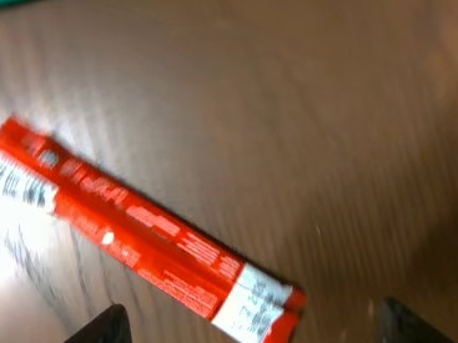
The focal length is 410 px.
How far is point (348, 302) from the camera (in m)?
0.189
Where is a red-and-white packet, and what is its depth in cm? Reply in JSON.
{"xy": [28, 170], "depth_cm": 17.5}
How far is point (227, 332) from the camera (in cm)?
17.8
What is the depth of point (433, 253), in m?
0.188
